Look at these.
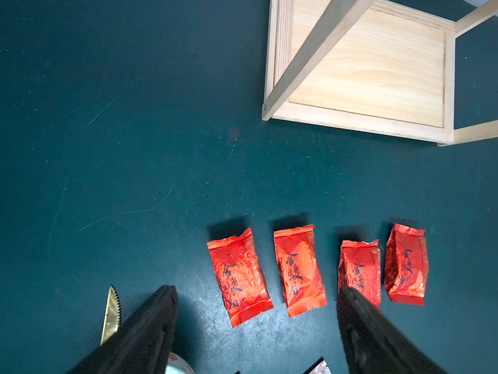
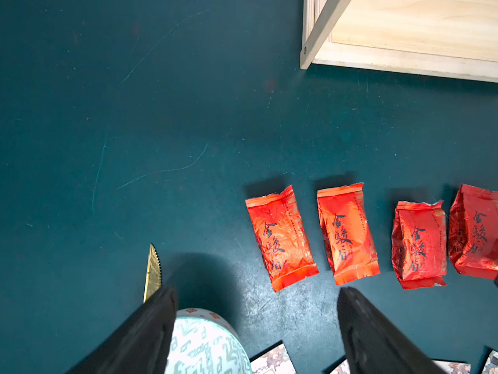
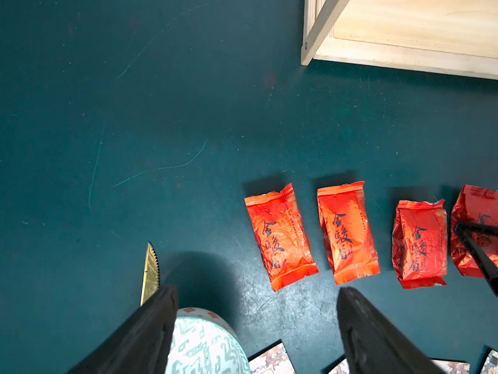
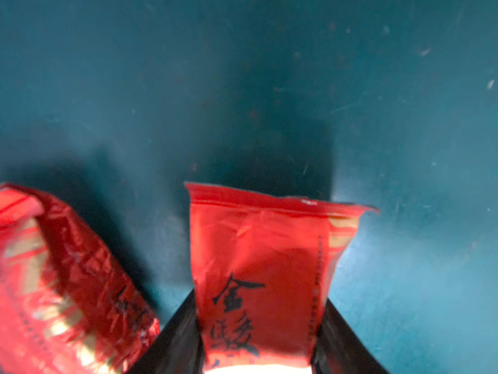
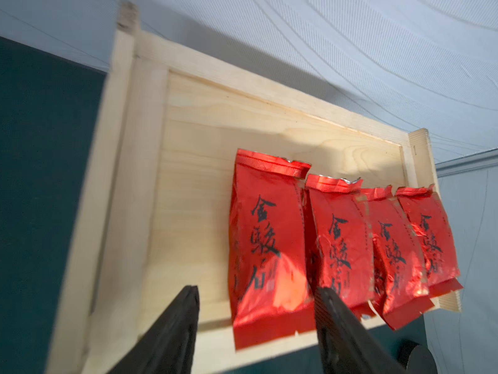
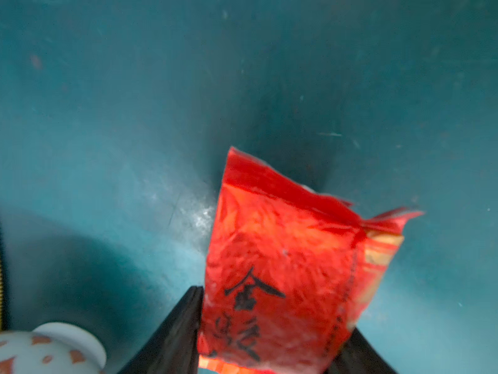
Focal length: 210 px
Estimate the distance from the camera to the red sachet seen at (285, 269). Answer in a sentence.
It's roughly 6.4 centimeters from the lens.
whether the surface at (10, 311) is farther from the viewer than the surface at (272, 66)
Yep
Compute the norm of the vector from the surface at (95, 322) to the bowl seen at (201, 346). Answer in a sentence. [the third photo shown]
The distance is about 11.6 centimeters.
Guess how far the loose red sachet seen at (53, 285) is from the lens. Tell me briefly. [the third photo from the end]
6.6 centimeters, roughly.
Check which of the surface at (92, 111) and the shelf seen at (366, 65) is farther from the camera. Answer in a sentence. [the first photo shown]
The shelf seen at (366, 65) sits farther back.
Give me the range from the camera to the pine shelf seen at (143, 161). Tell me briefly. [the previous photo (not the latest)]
Roughly 11.6 centimeters from the viewpoint.
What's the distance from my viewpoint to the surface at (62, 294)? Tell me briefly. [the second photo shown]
About 23.5 centimeters from the camera.
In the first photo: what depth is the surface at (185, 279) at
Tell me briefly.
25.9 centimeters or so.
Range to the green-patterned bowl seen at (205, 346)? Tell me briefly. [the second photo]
Maybe 23.6 centimeters.
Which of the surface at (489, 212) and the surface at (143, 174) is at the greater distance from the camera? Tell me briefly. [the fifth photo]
Farther: the surface at (489, 212)
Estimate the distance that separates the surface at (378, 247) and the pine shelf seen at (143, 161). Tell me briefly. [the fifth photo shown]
Just about 17.3 centimeters.
